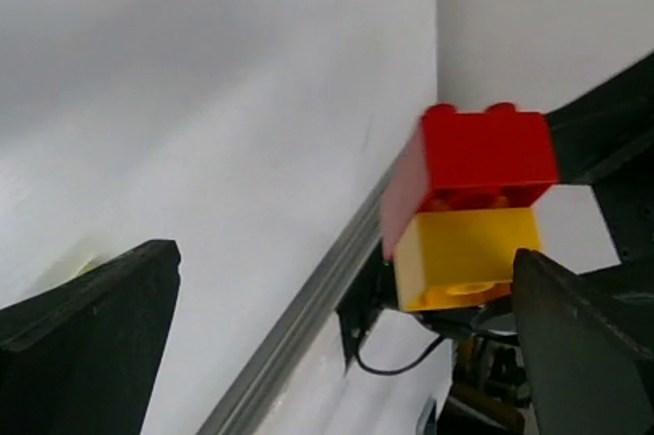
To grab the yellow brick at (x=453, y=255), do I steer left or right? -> It's right for the yellow brick at (x=453, y=255).
